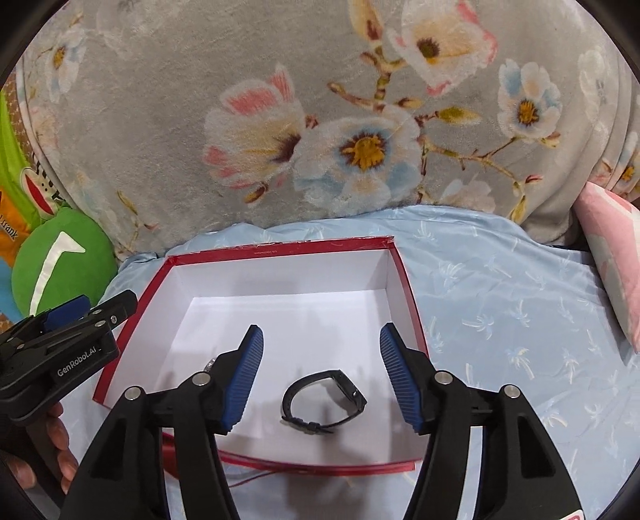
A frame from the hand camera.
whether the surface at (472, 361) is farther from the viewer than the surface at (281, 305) no
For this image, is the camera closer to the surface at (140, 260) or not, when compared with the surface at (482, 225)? no
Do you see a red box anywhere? yes
